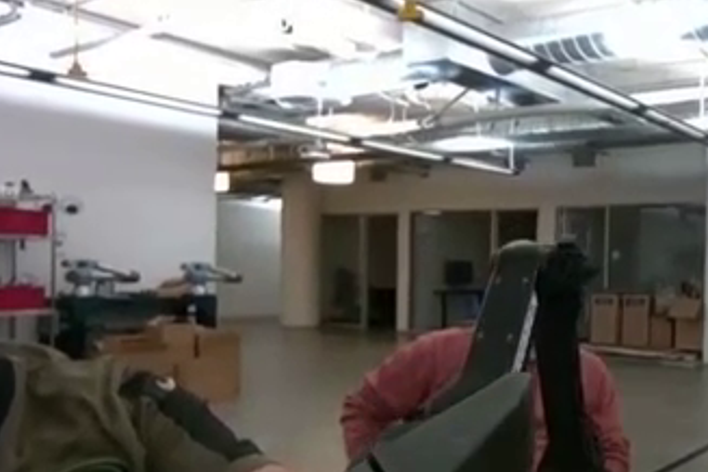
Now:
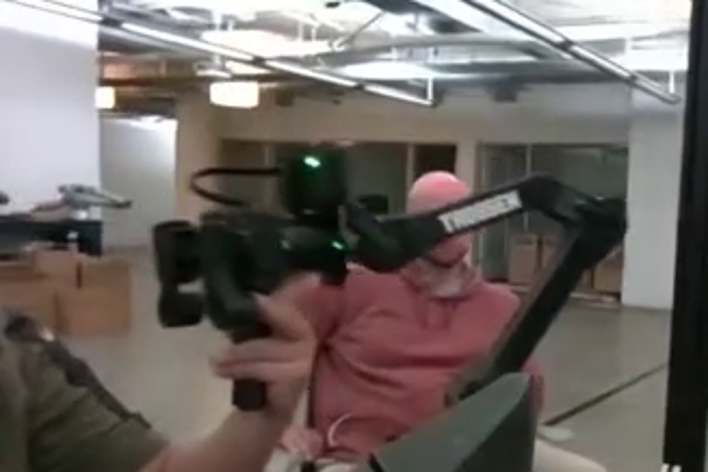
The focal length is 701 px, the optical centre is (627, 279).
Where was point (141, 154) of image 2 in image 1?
[252, 232]
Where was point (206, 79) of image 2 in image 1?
[309, 160]
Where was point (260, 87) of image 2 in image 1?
[356, 165]
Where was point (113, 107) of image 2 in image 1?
[228, 190]
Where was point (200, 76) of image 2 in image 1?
[303, 158]
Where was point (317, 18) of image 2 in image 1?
[407, 99]
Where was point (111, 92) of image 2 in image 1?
[226, 176]
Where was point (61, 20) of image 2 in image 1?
[187, 116]
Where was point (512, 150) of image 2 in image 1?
[591, 213]
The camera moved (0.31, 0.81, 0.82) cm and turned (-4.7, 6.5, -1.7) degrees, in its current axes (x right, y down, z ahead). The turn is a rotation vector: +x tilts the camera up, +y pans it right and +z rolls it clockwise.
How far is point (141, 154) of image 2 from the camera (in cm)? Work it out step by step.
Match in image 1: (252, 232)
Lens distortion: small
With the camera's turn undone = (252, 232) rotated by (4.7, -6.5, 1.7) degrees = (141, 155)
Disparity in y = 155 - 154 = 1 px, too small to triangulate
Depth by eye: about 490.6 cm
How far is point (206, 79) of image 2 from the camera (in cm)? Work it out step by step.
Match in image 1: (309, 160)
Lens distortion: small
With the camera's turn undone = (309, 160) rotated by (4.7, -6.5, 1.7) degrees = (205, 79)
Disparity in x = 205 - 206 = -1 px, too small to triangulate
Depth by eye: about 496.9 cm
